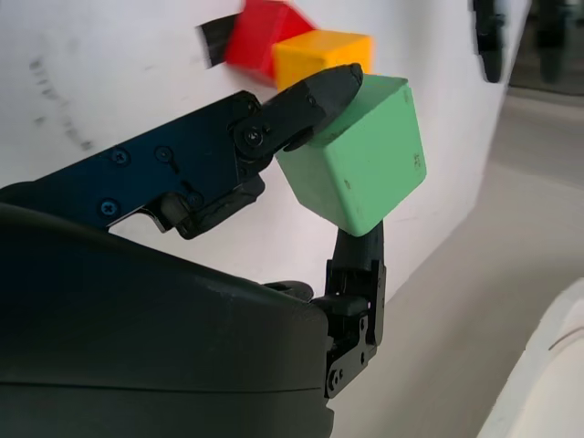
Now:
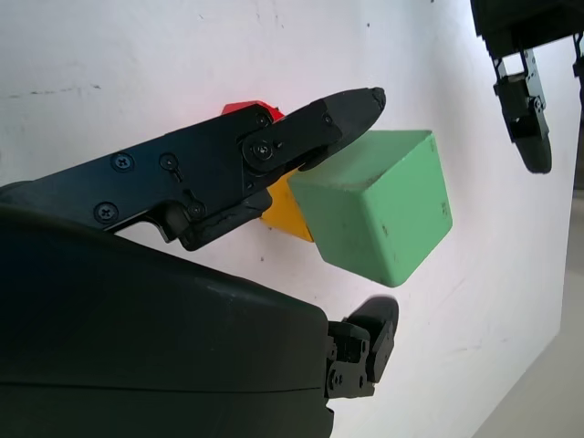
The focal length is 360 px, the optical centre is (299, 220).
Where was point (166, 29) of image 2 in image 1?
out of view
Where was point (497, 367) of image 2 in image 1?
[425, 236]
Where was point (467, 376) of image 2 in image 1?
[403, 242]
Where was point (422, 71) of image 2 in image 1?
out of view
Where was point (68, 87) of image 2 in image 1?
out of view
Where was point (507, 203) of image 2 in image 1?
[454, 99]
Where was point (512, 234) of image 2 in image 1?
[453, 127]
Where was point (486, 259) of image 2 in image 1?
[430, 148]
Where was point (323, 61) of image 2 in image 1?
out of view
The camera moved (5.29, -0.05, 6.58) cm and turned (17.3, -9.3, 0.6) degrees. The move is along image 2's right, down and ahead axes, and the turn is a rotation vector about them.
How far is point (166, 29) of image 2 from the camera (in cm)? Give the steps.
Match in image 1: out of view, so can't triangulate
Depth ≈ 20.7 cm
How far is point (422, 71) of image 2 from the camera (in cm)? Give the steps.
Match in image 1: out of view, so can't triangulate
Depth ≈ 35.0 cm
